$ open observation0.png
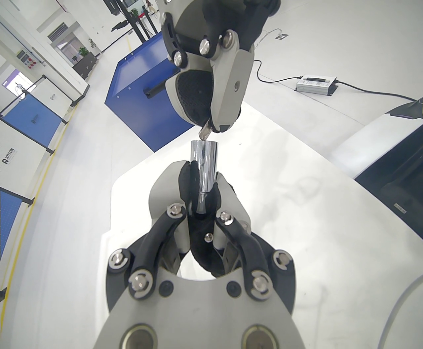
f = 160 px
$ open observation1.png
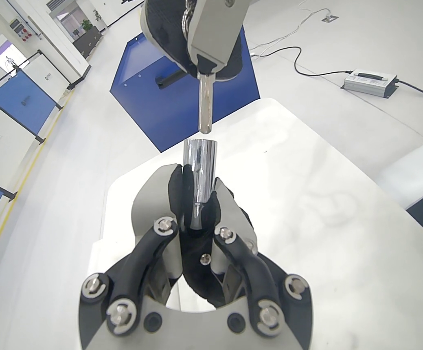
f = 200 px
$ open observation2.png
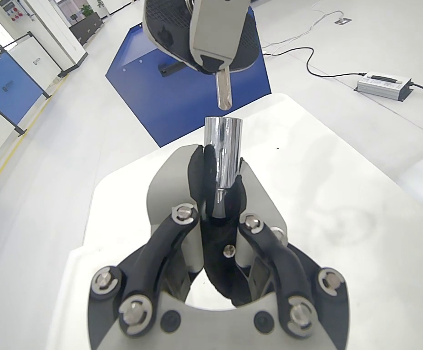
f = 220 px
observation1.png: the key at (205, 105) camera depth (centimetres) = 11.2
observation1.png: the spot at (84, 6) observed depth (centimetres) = 522.1
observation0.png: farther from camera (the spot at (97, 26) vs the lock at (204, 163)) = spot at (97, 26)
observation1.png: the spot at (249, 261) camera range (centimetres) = 7.8
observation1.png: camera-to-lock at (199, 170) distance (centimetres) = 11.0
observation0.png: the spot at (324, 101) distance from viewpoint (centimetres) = 115.0
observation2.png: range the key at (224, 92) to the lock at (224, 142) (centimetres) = 2.6
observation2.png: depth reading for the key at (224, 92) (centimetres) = 11.0
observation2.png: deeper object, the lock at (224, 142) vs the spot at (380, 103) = spot at (380, 103)
